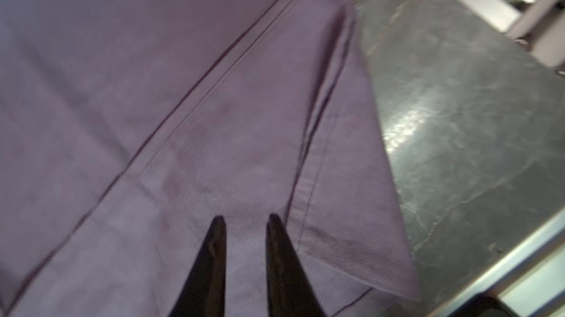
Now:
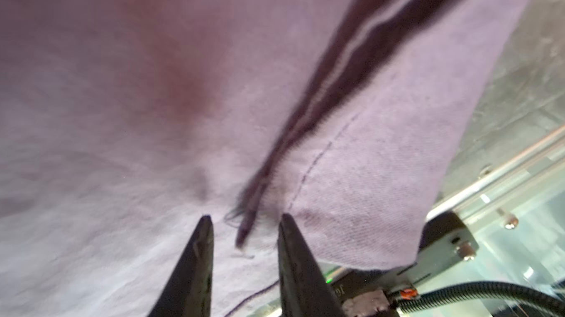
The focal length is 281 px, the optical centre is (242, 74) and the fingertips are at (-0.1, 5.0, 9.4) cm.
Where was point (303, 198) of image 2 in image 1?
[311, 218]
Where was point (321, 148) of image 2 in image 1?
[309, 186]
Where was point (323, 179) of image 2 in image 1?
[320, 208]
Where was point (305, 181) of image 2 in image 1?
[309, 207]
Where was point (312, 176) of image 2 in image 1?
[312, 204]
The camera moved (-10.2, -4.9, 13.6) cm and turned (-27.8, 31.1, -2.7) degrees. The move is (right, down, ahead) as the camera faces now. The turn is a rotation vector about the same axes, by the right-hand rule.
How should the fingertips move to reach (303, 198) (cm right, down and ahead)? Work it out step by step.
Same point in image 1: (311, 218)
Lens distortion: small
With the camera's turn undone = (311, 218) rotated by (27.8, -31.1, 2.7) degrees = (149, 68)
Disparity in x = 149 - 303 = -154 px
Pixels from centre = 149 - 242 = -93 px
Depth = (focal length × move right - pixels from centre × move ahead) / disparity = (281 × (-10.2) - (-93) × 13.6) / (-154) = (-2866.2 - (-1264.8)) / (-154) = -1601.4 / (-154) = 10.4 cm
Right of the camera ≈ 2.3 cm
Down from the camera ≈ 4.3 cm
From the fingertips = (right, down, depth) - fingertips = (2.3, 4.3, 10.4) - (-0.1, 5.0, 9.4) = (2.4, -0.7, 1.0) cm
Would the fingertips close on that exact spot? maybe
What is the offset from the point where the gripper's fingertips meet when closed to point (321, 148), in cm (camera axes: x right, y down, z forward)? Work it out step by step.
Same point in image 1: (309, 186)
Lens distortion: small
With the camera's turn undone = (309, 186) rotated by (27.8, -31.1, 2.7) degrees = (148, 41)
Disparity in x = 148 - 321 = -173 px
Pixels from centre = 148 - 242 = -94 px
Depth = (focal length × move right - pixels from centre × move ahead) / disparity = (281 × (-10.2) - (-94) × 13.6) / (-173) = (-2866.2 - (-1278.4)) / (-173) = -1587.8 / (-173) = 9.2 cm
Right of the camera = (x - centre x) × depth / focal length = (321 - 242) × 9.2 / 281 = 2.6 cm
Down from the camera = (y - centre y) × depth / focal length = (148 - 74) × 9.2 / 281 = 2.4 cm
From the fingertips = (right, down, depth) - fingertips = (2.6, 2.4, 9.2) - (-0.1, 5.0, 9.4) = (2.7, -2.6, -0.2) cm
Would the fingertips close on that exact spot? no
